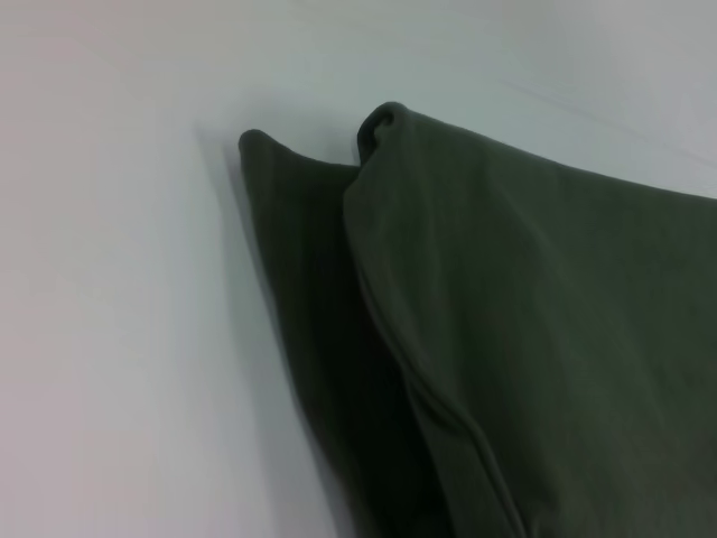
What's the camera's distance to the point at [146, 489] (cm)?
About 17.4 centimetres
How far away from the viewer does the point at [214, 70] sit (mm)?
About 271 millimetres
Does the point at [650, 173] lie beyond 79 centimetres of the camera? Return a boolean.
False
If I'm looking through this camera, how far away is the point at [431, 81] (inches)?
About 13.9 inches
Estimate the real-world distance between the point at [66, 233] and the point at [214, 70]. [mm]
About 103 millimetres
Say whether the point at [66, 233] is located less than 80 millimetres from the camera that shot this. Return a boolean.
False
